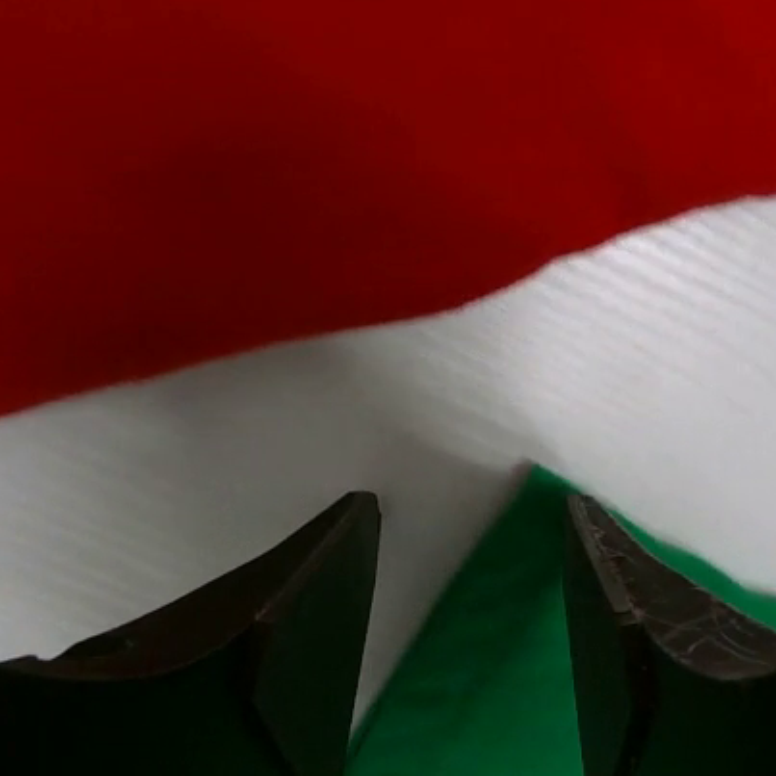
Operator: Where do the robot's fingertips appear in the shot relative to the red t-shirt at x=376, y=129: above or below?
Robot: Below
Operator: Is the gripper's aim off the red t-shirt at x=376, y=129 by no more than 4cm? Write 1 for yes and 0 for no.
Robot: 0
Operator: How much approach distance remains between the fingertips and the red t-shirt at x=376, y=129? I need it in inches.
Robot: Around 0.3in
